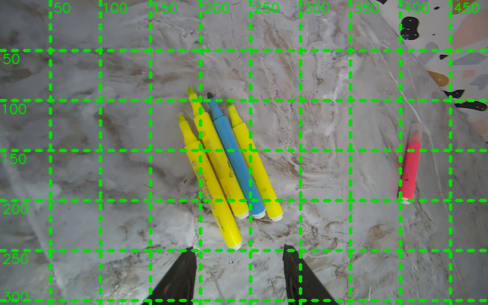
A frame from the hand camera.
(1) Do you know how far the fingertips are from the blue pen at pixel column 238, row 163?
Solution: about 3.3 in
